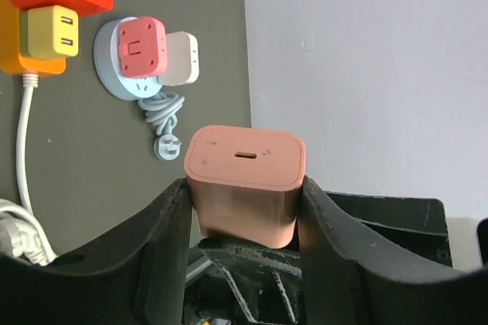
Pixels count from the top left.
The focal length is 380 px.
- Depth estimate for the small yellow adapter @ 48,27, please. Tell me briefly.
- 0.307 metres, roughly.
- Looking at the small yellow adapter @ 48,27, how wide is it? Answer in a sentence.
- I'd estimate 0.047 metres.
